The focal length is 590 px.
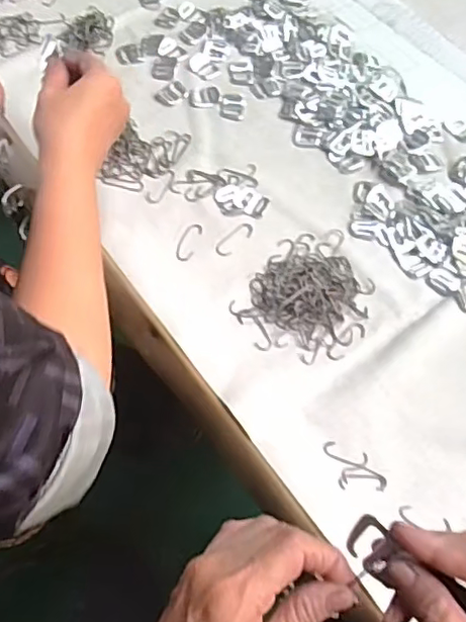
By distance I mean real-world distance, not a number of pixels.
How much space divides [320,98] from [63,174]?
1.107ft

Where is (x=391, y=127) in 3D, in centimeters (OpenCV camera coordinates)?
(16.9, -19.5, 62.3)

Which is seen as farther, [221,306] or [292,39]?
[292,39]

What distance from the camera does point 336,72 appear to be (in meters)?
0.657

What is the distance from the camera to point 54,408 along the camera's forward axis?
29.2 centimetres

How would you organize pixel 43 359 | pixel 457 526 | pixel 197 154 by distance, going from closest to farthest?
1. pixel 43 359
2. pixel 457 526
3. pixel 197 154

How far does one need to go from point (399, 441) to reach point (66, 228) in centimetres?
30.5

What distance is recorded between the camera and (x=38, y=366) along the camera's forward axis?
29.0cm

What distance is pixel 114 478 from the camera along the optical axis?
105.0 cm

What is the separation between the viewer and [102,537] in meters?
1.041

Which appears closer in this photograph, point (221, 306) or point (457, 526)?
point (457, 526)

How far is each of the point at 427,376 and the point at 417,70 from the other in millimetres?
378

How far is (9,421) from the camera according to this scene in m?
0.279

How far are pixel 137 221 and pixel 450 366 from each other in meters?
0.309

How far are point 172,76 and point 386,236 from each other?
0.998 ft

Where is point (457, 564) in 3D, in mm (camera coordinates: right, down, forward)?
(97, 109, 266)

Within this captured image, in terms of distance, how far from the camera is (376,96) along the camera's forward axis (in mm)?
645

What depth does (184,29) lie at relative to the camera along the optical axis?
0.691 metres

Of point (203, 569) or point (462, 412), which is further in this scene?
point (462, 412)

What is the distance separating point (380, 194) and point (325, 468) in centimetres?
27.5

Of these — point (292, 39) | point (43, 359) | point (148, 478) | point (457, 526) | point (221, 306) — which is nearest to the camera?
point (43, 359)

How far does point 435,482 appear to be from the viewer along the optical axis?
1.527 ft

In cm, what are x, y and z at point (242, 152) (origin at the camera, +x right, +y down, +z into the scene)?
(0.9, -16.5, 60.6)
